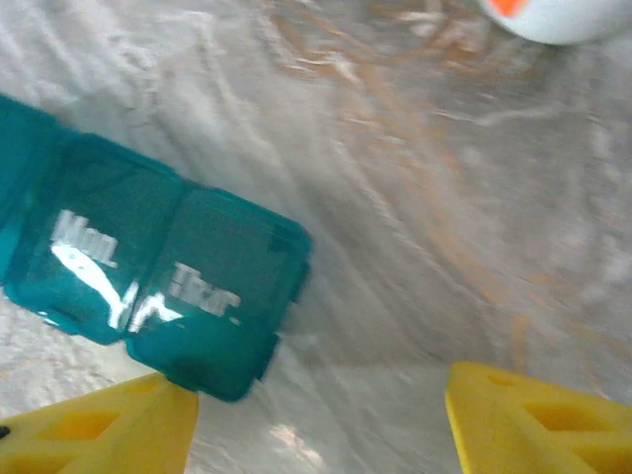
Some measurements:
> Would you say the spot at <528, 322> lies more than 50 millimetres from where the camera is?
Yep.
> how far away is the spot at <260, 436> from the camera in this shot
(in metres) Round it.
0.10 metres.
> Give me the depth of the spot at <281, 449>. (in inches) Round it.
4 inches.
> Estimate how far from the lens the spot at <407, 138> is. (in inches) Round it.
4 inches.
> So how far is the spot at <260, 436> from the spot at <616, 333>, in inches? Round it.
4 inches.
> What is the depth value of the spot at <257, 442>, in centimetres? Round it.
10 centimetres.
